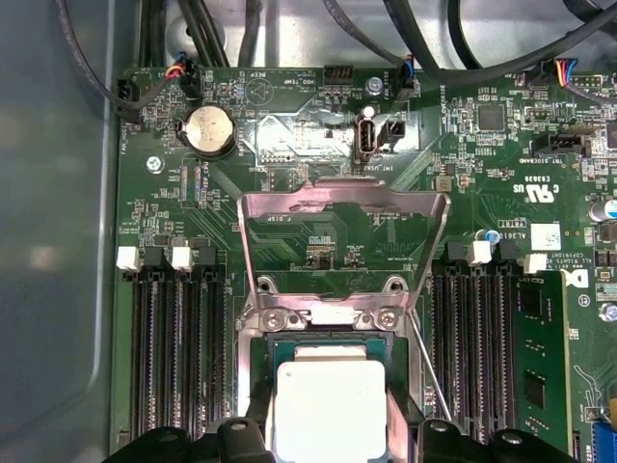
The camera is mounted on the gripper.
How far is the load plate at pixel (342, 196) from the lever at pixel (431, 373)? Tell me briefly.
Answer:
They're about 83 millimetres apart.
How far away from the viewer does the cpu at pixel (330, 420) sit? Tell me briefly.
Answer:
The cpu at pixel (330, 420) sits about 145 millimetres away.
So how far is the cpu at pixel (330, 420) from the surface at (548, 418)? Tell me briefly.
Answer:
About 80 millimetres, straight-line.
